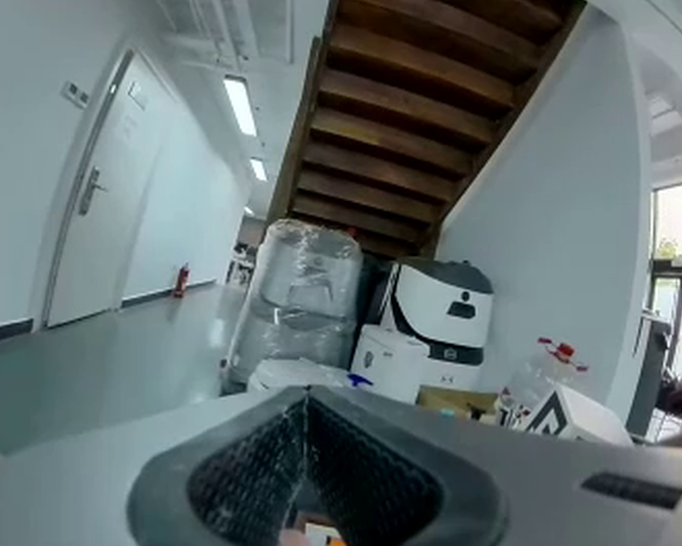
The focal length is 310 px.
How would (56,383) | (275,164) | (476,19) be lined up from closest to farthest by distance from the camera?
(56,383)
(476,19)
(275,164)

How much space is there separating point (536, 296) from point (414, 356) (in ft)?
2.380

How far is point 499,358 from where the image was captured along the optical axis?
1550 millimetres

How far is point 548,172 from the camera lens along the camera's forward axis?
57.61 inches

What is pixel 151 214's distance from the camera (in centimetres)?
254.1

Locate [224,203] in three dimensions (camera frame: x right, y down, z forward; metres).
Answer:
(-1.530, -0.901, 3.837)

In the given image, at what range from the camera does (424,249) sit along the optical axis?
8.691 feet

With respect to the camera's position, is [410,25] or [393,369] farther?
[410,25]

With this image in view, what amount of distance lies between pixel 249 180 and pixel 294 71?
5.784 feet

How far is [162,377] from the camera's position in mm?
1732

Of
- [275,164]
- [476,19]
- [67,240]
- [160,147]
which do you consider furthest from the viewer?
[275,164]

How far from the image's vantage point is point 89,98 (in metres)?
1.330

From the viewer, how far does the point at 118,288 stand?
2320mm

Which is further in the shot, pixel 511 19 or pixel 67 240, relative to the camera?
pixel 67 240

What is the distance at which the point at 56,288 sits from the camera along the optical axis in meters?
1.533

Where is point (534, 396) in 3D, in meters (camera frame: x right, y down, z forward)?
(0.743, 0.481, 1.097)

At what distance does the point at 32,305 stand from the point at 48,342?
0.811 feet

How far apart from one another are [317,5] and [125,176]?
181.6 cm

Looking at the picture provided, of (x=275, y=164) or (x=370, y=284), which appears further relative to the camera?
(x=275, y=164)

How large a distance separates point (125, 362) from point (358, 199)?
199.0 cm

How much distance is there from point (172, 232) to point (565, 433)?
3603 millimetres

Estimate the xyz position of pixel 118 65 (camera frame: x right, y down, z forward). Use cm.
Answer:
(-142.2, -132.9, 144.9)

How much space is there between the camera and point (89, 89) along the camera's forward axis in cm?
130.5
